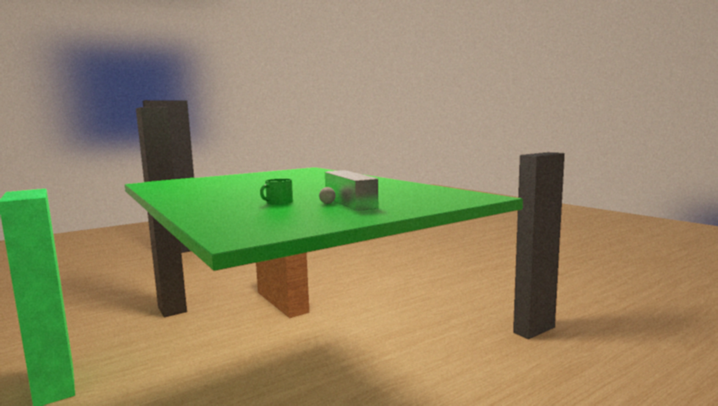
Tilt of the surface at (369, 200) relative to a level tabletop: 90 degrees
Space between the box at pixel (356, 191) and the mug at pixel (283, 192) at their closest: 9 centimetres
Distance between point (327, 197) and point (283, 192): 12 centimetres
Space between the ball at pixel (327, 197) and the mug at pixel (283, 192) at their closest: 8 centimetres
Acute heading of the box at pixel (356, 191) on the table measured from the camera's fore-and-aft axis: 23 degrees
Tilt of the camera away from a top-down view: 80 degrees
